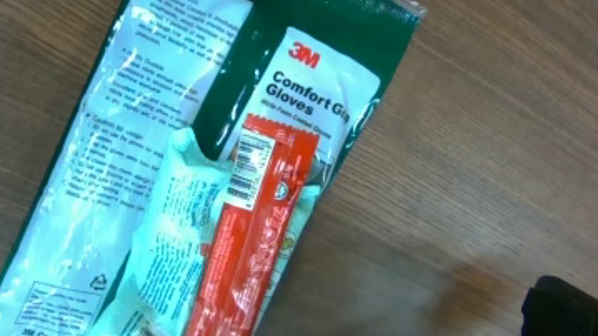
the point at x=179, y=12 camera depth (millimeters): 236
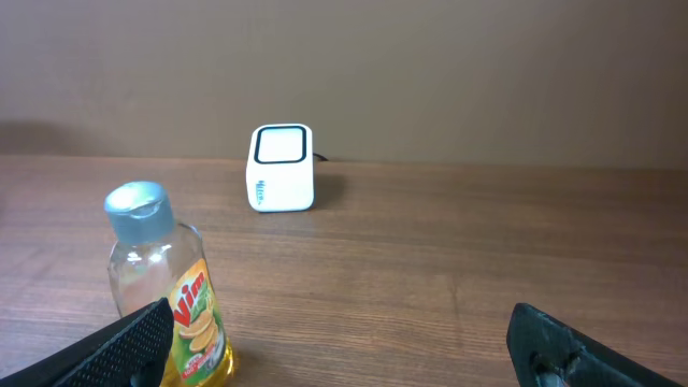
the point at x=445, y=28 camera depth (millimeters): 511
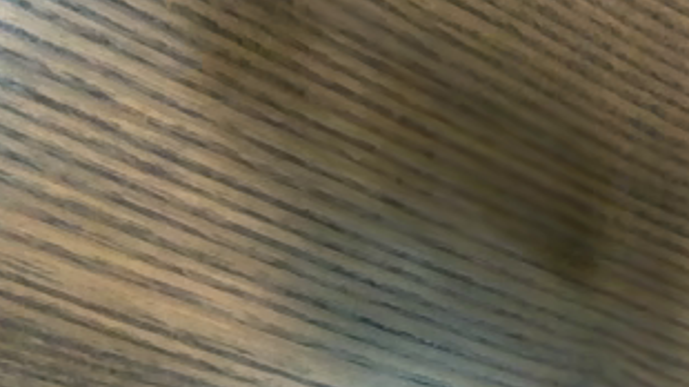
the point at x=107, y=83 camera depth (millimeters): 89
